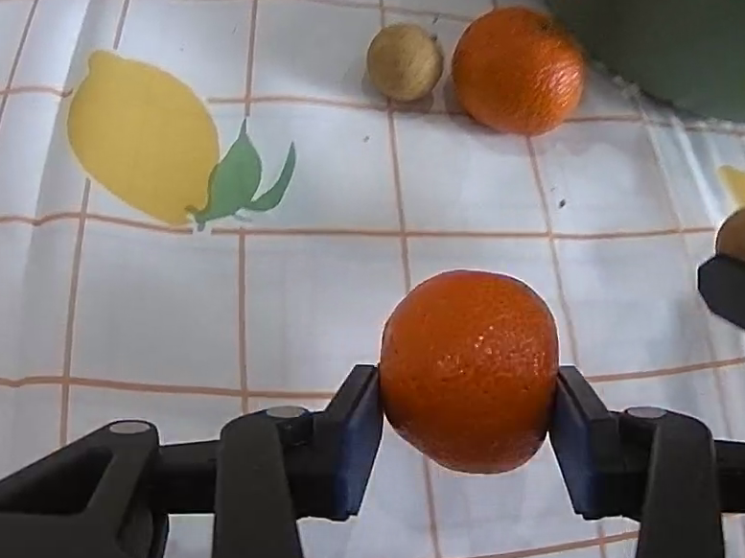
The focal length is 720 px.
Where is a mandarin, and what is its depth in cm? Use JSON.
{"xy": [471, 345], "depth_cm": 13.5}
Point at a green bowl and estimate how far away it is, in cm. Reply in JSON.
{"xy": [700, 38], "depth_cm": 22.8}
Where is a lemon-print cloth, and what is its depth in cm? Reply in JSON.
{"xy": [50, 151], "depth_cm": 19.2}
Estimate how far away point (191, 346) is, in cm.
18.1
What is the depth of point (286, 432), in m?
0.102
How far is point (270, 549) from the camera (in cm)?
6.8
